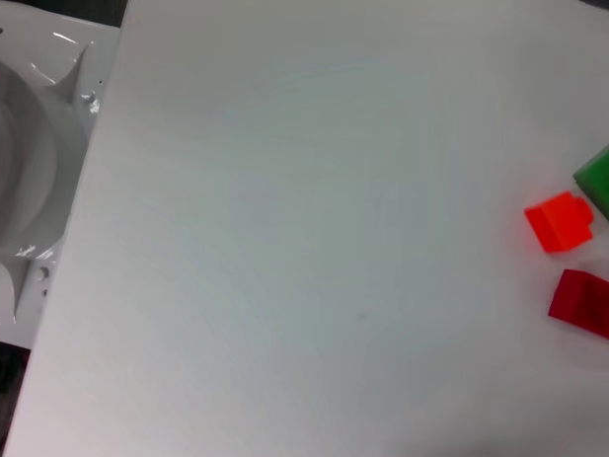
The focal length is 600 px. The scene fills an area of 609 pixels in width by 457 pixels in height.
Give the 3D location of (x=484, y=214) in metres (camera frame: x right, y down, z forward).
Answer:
(0.058, -0.004, 0.192)

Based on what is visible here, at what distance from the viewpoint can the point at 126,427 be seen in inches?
7.55

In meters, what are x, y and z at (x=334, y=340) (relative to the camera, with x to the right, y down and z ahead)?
(0.009, 0.036, 0.191)

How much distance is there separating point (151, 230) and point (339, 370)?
2.99 inches

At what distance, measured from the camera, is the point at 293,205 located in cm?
19.5

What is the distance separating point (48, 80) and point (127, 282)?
0.538m

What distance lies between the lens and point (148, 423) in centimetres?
19.2

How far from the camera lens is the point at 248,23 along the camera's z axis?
20.0 centimetres

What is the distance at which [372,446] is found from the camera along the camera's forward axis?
7.43 inches

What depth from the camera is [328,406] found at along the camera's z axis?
190 mm

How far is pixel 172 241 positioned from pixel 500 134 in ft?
0.367

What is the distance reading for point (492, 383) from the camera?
0.189 meters

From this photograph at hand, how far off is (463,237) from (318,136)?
0.057 m

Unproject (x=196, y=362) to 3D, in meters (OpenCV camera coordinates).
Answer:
(-0.035, 0.043, 0.193)

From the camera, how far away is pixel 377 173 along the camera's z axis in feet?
0.639

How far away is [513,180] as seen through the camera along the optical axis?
7.58 inches

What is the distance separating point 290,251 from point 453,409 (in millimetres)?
71

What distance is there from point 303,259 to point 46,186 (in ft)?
1.660
